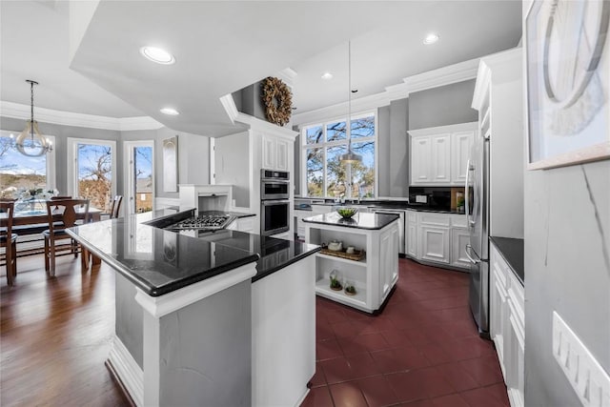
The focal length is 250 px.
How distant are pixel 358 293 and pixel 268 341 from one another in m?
1.69

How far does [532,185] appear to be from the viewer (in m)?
0.78

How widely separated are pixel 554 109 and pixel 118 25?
6.07ft

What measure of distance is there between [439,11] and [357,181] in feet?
11.3

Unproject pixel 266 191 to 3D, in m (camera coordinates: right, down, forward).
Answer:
(-0.59, -0.19, 3.78)

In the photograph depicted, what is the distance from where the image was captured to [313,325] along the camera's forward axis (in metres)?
1.52

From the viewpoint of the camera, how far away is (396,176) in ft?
16.2

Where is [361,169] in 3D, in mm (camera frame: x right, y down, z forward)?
(1310, -792, 5691)

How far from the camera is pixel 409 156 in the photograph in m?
4.69

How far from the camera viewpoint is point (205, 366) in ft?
2.51

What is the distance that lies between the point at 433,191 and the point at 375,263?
2456 millimetres

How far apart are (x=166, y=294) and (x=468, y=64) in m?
4.87

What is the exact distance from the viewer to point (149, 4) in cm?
114

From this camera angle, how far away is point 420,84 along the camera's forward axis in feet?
14.1

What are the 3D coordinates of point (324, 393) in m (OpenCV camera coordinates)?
(0.12, 1.17, 1.52)

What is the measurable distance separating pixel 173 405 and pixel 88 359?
169 cm

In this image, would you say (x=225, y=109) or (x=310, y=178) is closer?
(x=225, y=109)

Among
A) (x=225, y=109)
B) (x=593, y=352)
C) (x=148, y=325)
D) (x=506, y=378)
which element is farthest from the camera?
(x=225, y=109)

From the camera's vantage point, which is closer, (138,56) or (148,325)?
(148,325)

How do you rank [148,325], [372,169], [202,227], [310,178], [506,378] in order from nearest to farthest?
[148,325], [506,378], [202,227], [372,169], [310,178]

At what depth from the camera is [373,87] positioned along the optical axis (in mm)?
4742

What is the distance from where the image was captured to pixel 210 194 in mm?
3516

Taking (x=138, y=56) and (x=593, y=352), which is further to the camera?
(x=138, y=56)
